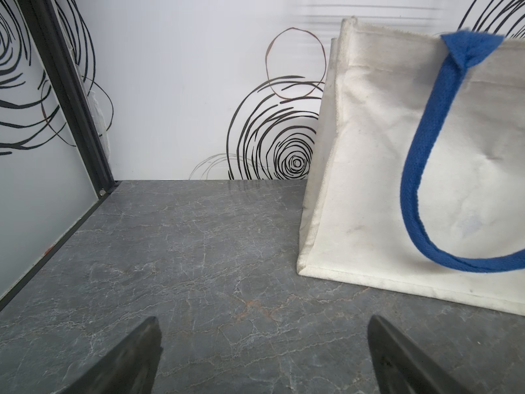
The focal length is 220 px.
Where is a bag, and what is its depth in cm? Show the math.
Position in the image: (446, 168)
Edges: (437, 298), (472, 31)
Size in pixels = √((472 - 437)² + (298 - 31)²) = 269 px
Physical size ≈ 24.6 cm
Depth = focal length · physical size / size in pixels = 220 · 24.6 / 269 = 20.1 cm
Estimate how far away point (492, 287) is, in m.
0.245
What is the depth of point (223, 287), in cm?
26.3
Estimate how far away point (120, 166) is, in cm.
49.4
